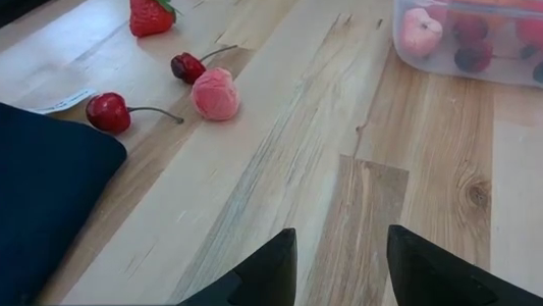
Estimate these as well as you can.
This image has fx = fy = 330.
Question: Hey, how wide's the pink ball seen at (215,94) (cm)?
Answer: Best guess: 2.7 cm.

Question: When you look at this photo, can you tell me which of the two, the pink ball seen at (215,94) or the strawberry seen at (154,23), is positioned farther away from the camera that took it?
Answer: The strawberry is farther.

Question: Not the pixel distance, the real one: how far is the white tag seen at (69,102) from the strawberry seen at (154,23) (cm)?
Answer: It's about 9.8 cm.

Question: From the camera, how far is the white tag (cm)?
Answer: That's 20.9 cm.

